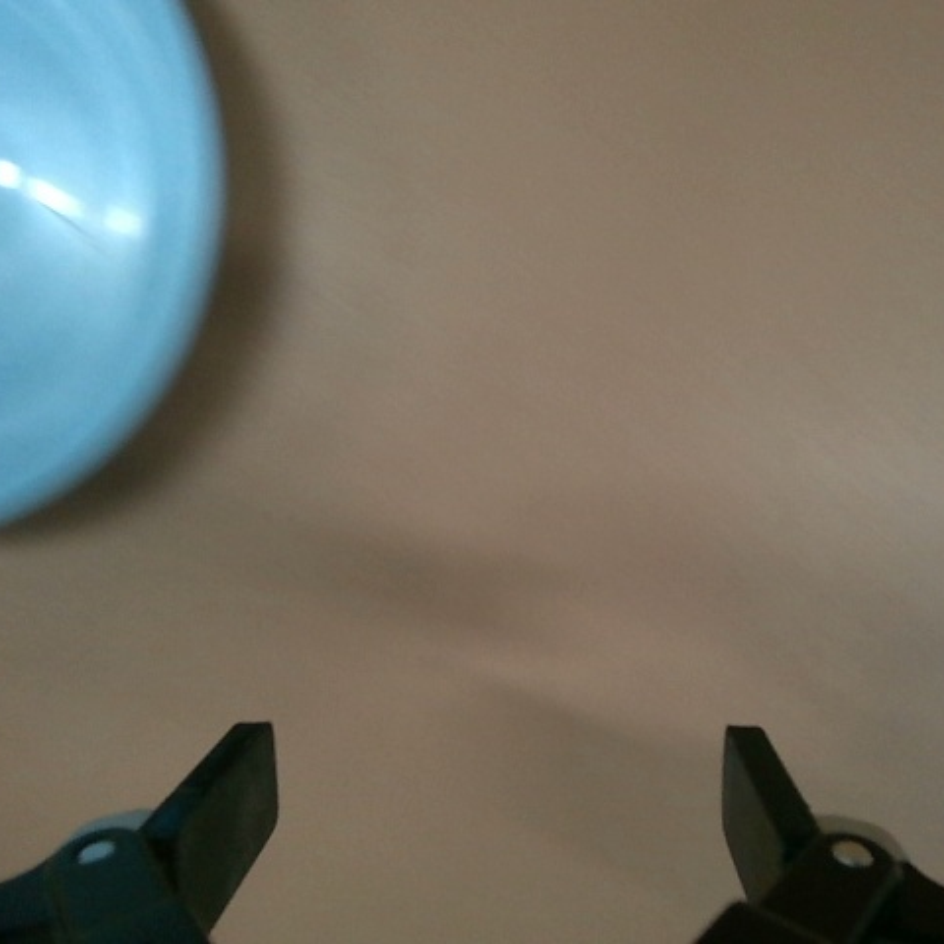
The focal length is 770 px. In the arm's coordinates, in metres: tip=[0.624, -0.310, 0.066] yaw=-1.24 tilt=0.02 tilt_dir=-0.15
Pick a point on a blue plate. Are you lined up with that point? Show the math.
Blue plate: at (65, 142)
Where the gripper would land: (511, 667)
Offset right in the image ≈ -0.122 m
Offset up in the image ≈ 0.156 m
Image right, in the arm's axes = (cos(yaw), sin(yaw)) = (cos(-1.24), sin(-1.24)) = (0.325, -0.946)
Image up, in the arm's axes = (-sin(yaw), cos(yaw)) = (0.946, 0.325)
Move = offset right × image right + offset up × image up = -0.122 × (0.325, -0.946) + 0.156 × (0.946, 0.325) = (0.108, 0.166) m
New position = tip + move = (0.624, -0.310) + (0.108, 0.166) = (0.732, -0.144) m
Distance to move = √(0.108² + 0.166²) = 0.198 m
Lined up (within 0.02 m)? 0.198 ≥ 0.02, so no
